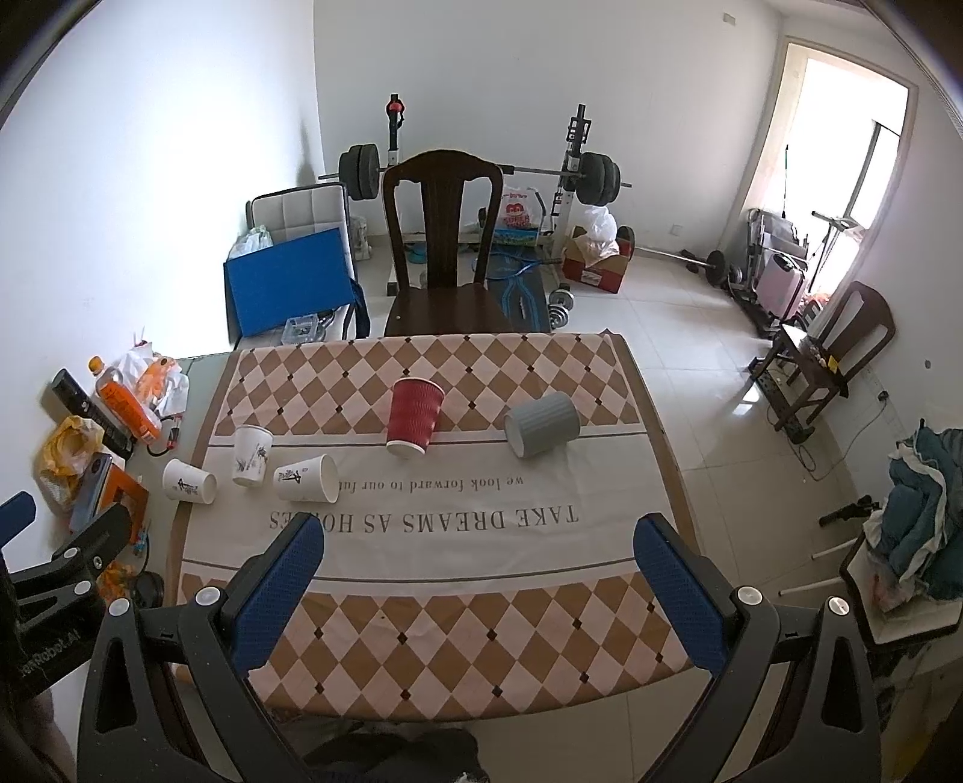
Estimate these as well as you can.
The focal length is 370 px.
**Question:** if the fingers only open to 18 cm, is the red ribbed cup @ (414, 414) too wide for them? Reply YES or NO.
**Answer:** NO

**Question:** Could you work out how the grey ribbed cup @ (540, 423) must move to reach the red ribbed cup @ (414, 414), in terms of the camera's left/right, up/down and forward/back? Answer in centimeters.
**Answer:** left 19.1; up 1.4; forward 0.9

